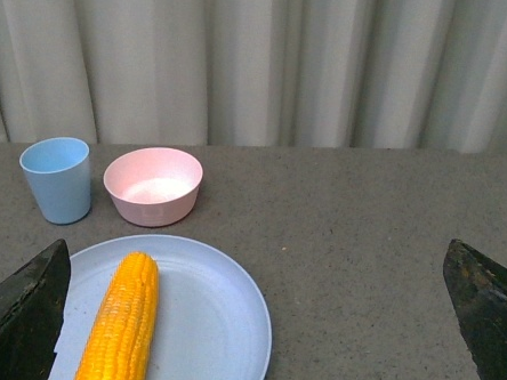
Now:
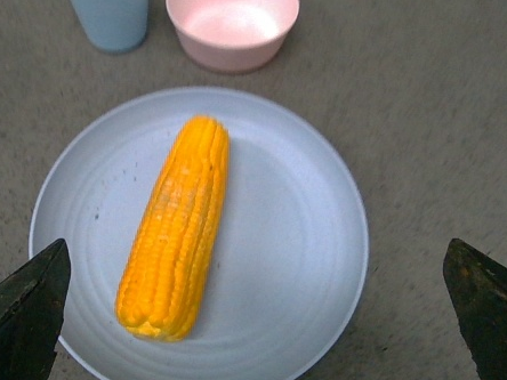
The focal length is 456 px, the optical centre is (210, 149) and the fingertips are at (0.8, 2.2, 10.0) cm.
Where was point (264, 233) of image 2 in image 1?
[193, 336]
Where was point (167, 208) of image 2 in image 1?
[109, 315]
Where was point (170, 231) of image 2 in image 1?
[113, 330]
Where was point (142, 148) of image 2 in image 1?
[89, 289]
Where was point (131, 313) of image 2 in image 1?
out of view
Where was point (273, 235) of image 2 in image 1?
[200, 337]
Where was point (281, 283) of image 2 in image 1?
[210, 373]
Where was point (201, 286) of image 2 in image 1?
[141, 374]
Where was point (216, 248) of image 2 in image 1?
[153, 350]
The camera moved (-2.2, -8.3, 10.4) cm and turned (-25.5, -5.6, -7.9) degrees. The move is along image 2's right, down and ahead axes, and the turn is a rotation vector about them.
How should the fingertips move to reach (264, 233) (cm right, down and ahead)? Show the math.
Match in image 1: (193, 336)
Lens distortion: small
With the camera's turn undone = (193, 336) rotated by (25.5, 5.6, 7.9) degrees = (228, 123)
Shift in y = 123 - 233 = -110 px
Pixels from centre = 123 - 149 = -26 px
Depth = (focal length × move down - pixels from centre × move ahead) / shift = (456 × (-8.3) - (-26) × 10.4) / (-110) = (-3784.8 - (-270.4)) / (-110) = -3514.4 / (-110) = 31.9 cm
Right of the camera = (x - centre x) × depth / focal length = (264 - 210) × 31.9 / 456 = 3.8 cm
Down from the camera = (y - centre y) × depth / focal length = (233 - 149) × 31.9 / 456 = 5.9 cm
From the fingertips = (right, down, depth) - fingertips = (3.8, 5.9, 31.9) - (0.8, 2.2, 10.0) = (3.0, 3.7, 21.9) cm
Between the fingers? no
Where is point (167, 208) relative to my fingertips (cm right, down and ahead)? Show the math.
Match in image 1: (109, 315)
Lens distortion: small
With the camera's turn undone = (109, 315) rotated by (25.5, 5.6, 7.9) degrees = (153, 93)
Shift in y = 93 - 208 = -115 px
Pixels from centre = 93 - 149 = -56 px
Depth = (focal length × move down - pixels from centre × move ahead) / shift = (456 × (-8.3) - (-56) × 10.4) / (-115) = (-3784.8 - (-582.4)) / (-115) = -3202.4 / (-115) = 27.8 cm
Right of the camera = (x - centre x) × depth / focal length = (167 - 210) × 27.8 / 456 = -2.6 cm
Down from the camera = (y - centre y) × depth / focal length = (208 - 149) × 27.8 / 456 = 3.6 cm
From the fingertips = (right, down, depth) - fingertips = (-2.6, 3.6, 27.8) - (0.8, 2.2, 10.0) = (-3.4, 1.4, 17.8) cm
Between the fingers? no
